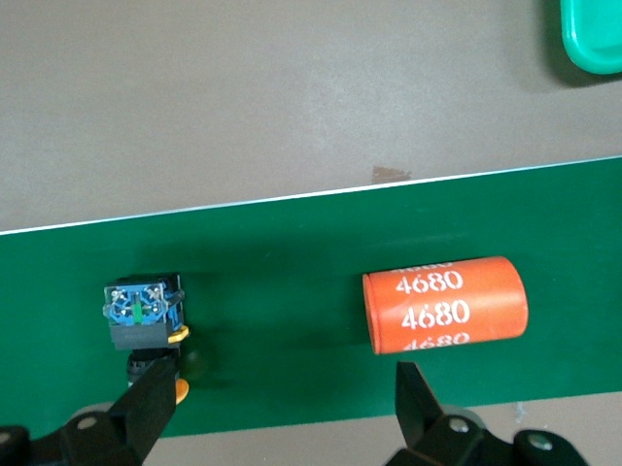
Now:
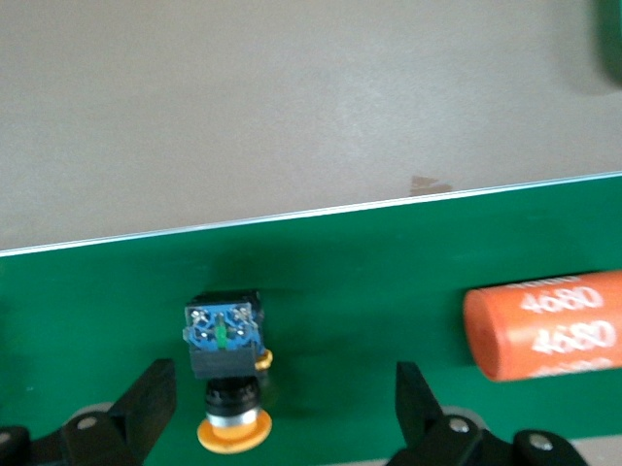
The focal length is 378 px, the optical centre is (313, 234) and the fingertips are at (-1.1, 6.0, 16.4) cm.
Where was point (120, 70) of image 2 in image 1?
[105, 66]
